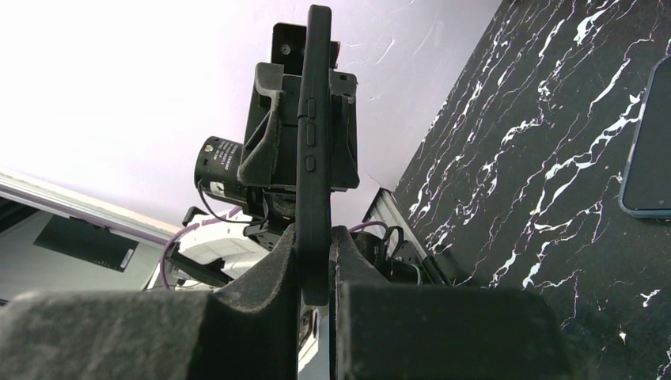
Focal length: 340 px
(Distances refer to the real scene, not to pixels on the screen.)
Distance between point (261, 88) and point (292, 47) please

About 7 cm apart.

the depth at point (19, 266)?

About 267 cm from the camera.

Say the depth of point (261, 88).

It's about 24 cm away.

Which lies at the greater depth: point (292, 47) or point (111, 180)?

Point (111, 180) is farther.

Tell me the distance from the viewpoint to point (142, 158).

About 72 cm.

